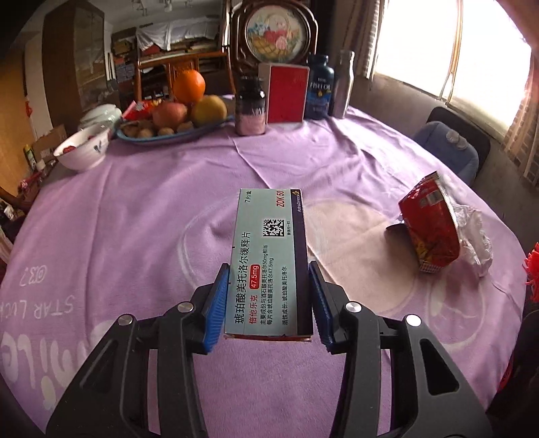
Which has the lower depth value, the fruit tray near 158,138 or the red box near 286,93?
fruit tray
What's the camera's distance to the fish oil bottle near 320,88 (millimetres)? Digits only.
430
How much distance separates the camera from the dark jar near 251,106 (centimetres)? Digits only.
34.2
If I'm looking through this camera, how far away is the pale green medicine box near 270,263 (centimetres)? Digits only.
11.4
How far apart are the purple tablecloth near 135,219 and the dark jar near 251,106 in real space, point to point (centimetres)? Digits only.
27.5
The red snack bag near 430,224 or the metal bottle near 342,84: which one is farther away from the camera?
metal bottle
